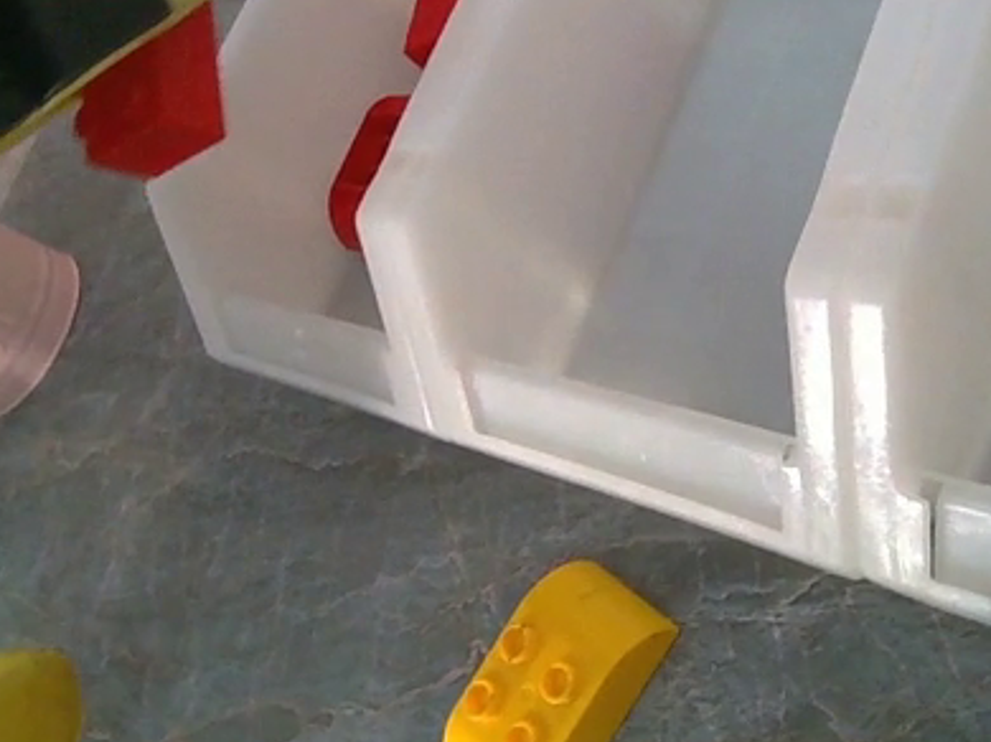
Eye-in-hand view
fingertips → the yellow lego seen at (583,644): 147 mm
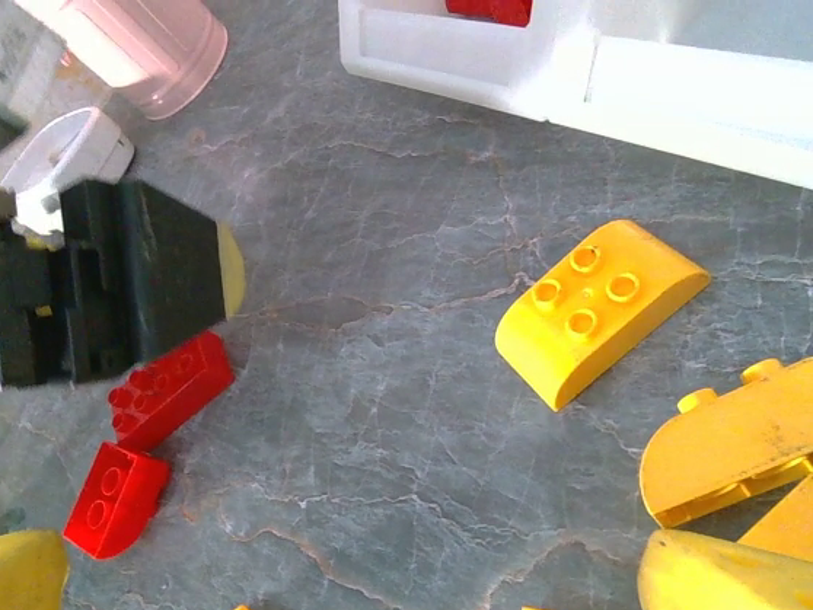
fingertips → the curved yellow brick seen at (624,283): 126 mm
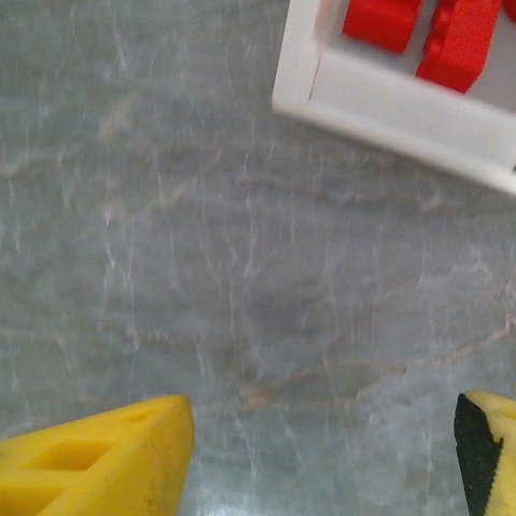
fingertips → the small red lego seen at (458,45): 163 mm
